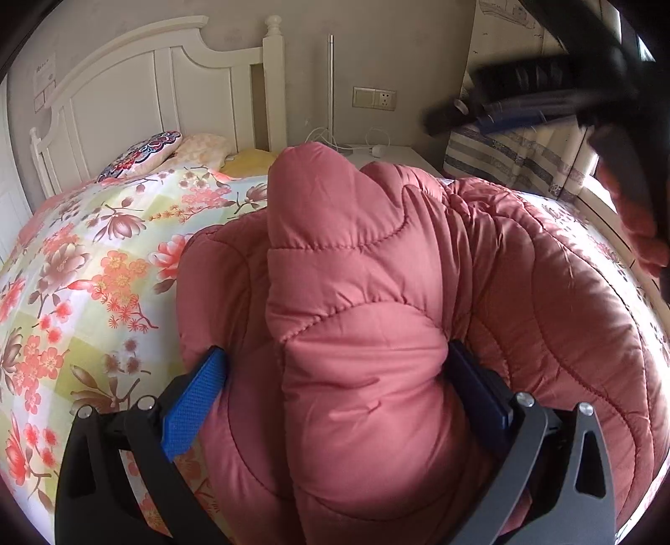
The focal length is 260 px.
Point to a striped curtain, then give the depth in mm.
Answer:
[523, 151], 505 mm

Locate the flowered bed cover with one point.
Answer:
(84, 272)

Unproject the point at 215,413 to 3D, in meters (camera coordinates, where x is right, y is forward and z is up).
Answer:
(-0.047, 0.085, -0.054)

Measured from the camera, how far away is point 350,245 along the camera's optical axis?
0.08 meters

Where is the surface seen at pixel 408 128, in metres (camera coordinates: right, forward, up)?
(0.305, 0.891, 0.602)

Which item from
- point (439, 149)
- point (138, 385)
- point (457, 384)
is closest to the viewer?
point (457, 384)

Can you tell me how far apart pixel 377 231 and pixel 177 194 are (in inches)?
12.47

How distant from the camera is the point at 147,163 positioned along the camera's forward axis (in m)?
0.55

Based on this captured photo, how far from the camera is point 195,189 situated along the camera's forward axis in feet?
1.02

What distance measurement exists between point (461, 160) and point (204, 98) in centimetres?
92.6

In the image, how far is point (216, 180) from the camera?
34.1 centimetres

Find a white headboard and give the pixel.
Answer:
(125, 92)

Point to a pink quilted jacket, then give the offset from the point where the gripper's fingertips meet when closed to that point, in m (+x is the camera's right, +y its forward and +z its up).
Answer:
(356, 259), offset (0.008, -0.048, 0.041)

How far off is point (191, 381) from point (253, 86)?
3.193ft

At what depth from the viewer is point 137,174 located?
521 mm

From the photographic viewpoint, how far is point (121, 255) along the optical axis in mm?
202

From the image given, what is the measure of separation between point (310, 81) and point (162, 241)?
0.84 m

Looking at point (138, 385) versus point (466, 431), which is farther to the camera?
point (138, 385)

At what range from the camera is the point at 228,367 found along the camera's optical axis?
0.327 ft

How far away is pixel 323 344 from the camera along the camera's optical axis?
0.07 meters

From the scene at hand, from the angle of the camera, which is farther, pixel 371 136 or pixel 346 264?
pixel 371 136
